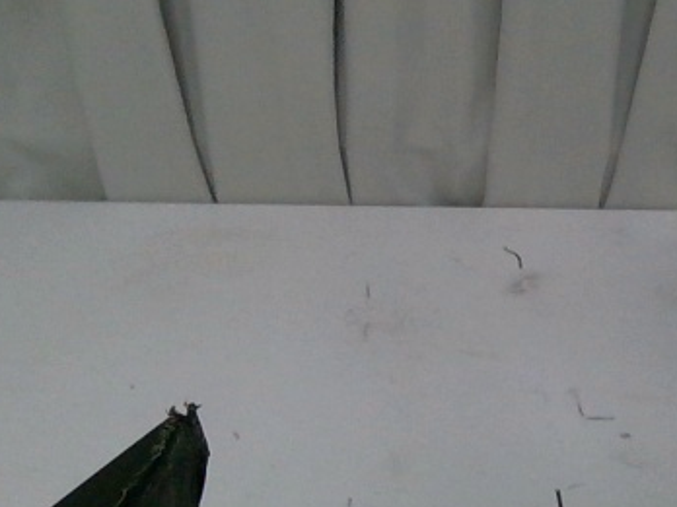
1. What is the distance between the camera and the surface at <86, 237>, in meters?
approx. 0.679 m
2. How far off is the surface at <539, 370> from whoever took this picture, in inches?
approx. 19.8 in
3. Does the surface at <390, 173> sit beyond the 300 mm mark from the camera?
yep
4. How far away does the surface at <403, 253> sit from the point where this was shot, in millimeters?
approx. 633 mm
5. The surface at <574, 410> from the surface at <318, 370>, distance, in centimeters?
approx. 16.8 cm
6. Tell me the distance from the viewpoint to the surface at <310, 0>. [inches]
approx. 23.1 in
